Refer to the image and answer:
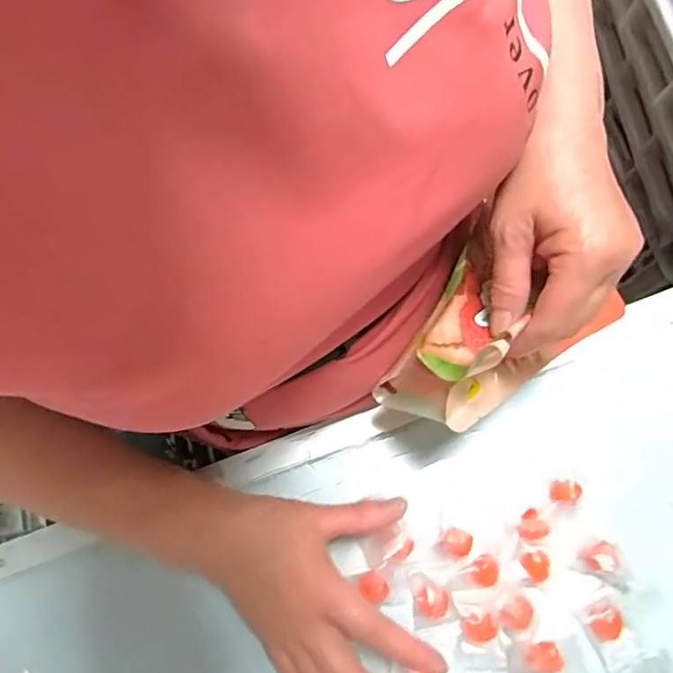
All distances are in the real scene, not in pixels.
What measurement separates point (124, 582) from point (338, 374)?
8.77 inches

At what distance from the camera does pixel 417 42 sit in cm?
20.7

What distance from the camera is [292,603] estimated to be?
0.320m

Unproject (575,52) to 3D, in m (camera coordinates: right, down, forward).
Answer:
(0.130, -0.154, 0.297)

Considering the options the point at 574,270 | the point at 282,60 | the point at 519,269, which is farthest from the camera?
the point at 519,269

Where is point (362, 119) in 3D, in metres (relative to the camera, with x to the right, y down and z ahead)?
(0.010, -0.082, 0.206)

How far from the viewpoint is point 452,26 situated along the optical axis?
0.212 m

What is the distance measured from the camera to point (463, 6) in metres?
0.210

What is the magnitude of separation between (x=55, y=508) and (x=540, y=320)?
30.4cm

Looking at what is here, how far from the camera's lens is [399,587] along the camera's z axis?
14.49 inches

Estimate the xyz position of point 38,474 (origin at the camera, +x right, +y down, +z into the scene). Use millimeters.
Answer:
(-176, 82, 312)

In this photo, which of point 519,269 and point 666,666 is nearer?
point 519,269

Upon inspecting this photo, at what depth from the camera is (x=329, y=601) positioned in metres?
0.322

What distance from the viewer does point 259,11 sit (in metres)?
0.162

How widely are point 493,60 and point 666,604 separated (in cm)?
37.4

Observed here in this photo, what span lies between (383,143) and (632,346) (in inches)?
12.52

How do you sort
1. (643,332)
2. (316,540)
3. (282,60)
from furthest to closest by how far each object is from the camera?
(643,332) → (316,540) → (282,60)

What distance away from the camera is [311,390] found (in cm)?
35.3

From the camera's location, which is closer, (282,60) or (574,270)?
(282,60)

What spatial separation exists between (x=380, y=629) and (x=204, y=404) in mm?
188

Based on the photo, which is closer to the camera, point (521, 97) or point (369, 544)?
point (521, 97)

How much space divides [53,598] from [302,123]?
1.261 feet

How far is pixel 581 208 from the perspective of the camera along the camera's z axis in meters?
0.274
